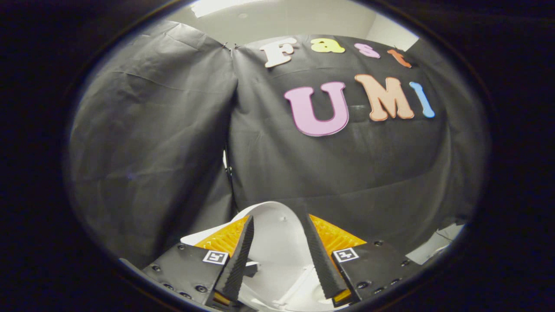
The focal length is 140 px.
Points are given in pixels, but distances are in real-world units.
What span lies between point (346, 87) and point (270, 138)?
18.80 inches

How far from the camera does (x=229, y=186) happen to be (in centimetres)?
62.5

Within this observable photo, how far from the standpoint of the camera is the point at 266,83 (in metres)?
0.66

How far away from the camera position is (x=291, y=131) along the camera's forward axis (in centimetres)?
62.9

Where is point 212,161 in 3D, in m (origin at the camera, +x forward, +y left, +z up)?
(0.558, 0.291, 0.000)

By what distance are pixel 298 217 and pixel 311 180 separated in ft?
0.69

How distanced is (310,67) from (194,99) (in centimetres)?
59.7

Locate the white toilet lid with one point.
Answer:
(278, 234)

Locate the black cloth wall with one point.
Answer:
(151, 151)

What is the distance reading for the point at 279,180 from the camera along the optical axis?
24.86 inches

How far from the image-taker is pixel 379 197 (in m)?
0.53

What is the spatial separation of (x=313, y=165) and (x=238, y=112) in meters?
0.49

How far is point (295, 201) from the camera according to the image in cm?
61.6

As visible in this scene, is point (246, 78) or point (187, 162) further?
point (246, 78)

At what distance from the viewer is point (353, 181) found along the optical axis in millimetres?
567

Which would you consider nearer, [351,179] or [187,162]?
[187,162]

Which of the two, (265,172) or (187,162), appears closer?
(187,162)

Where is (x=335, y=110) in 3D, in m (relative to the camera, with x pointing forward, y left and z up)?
(0.572, -0.251, 0.266)

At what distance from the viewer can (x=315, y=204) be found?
1.970ft
